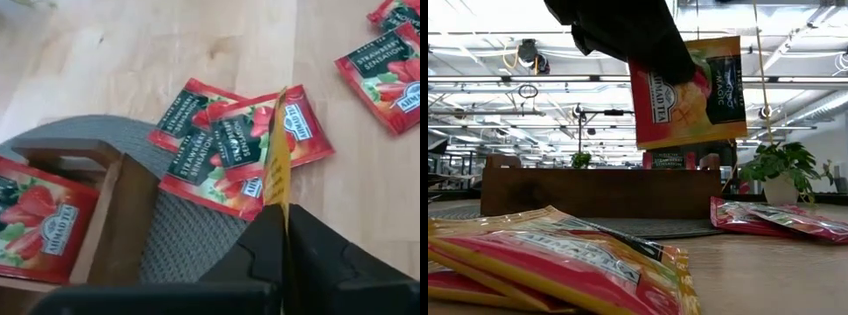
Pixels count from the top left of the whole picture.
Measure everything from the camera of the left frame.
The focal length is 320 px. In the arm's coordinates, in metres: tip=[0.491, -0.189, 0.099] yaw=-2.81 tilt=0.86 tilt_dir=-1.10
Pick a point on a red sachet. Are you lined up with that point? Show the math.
Red sachet: at (3, 217)
Where the gripper would land if it went straight down: (293, 263)
Error right in the image ≈ -0.166 m
Error up in the image ≈ 0.023 m
Image right, in the arm's axes = (cos(yaw), sin(yaw)) = (cos(-2.81), sin(-2.81)) = (-0.946, -0.326)
Image up, in the arm's axes = (-sin(yaw), cos(yaw)) = (0.326, -0.946)
Move = error right × image right + error up × image up = -0.166 × (-0.946, -0.326) + 0.023 × (0.326, -0.946) = (0.165, 0.032) m
New position = tip + move = (0.491, -0.189) + (0.165, 0.032) = (0.656, -0.157) m
Distance to move = √(0.165² + 0.032²) = 0.168 m
Lined up (within 0.02 m)? 0.168 ≥ 0.02, so no
